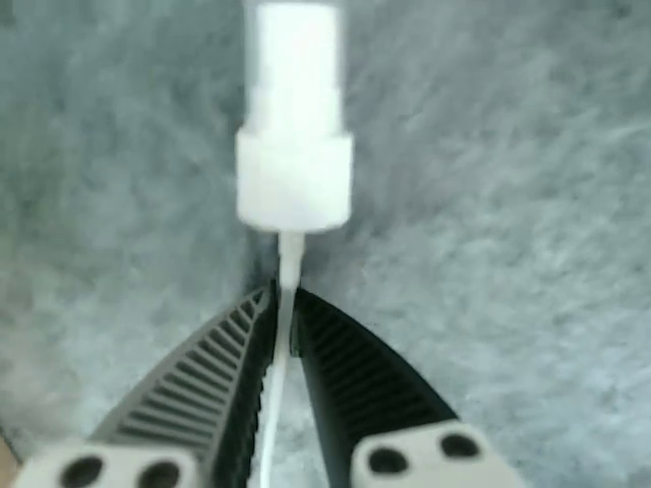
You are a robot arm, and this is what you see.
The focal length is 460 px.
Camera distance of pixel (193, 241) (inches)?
4.6
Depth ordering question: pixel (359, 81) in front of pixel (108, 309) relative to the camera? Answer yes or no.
yes
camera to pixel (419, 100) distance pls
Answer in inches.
3.9
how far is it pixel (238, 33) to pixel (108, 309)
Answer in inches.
3.2
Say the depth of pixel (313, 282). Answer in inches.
4.8
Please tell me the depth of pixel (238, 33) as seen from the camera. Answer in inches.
3.7
